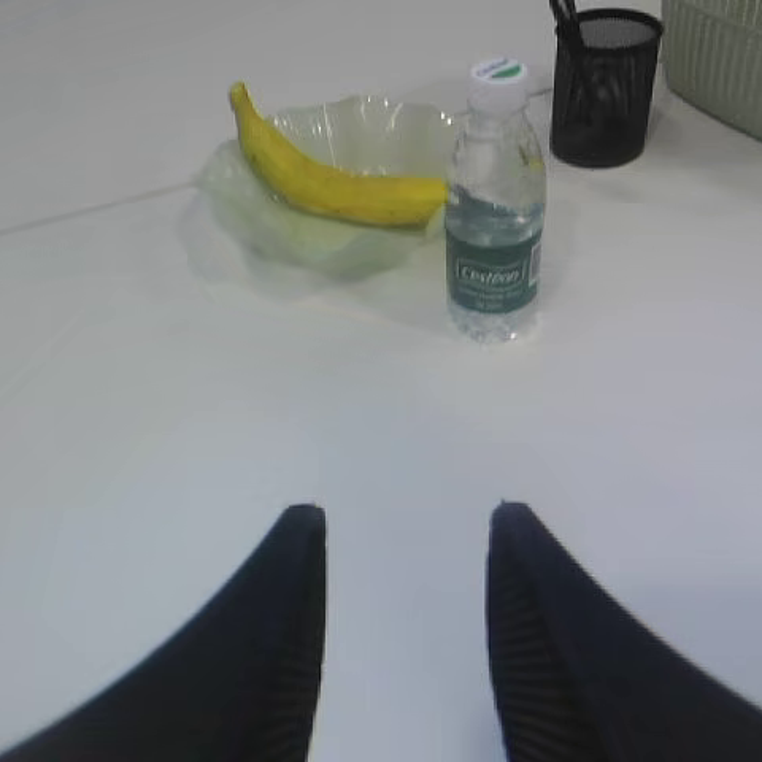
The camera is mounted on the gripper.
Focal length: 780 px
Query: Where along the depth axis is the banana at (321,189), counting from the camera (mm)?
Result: Maybe 615 millimeters.
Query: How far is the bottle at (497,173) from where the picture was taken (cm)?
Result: Its depth is about 43.1 centimeters.
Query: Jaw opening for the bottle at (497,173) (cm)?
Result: Best guess: 5.3 centimeters.
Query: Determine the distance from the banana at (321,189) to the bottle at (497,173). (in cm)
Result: ~21.9 centimeters
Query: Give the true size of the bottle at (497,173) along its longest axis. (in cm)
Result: Looks like 17.6 centimeters.
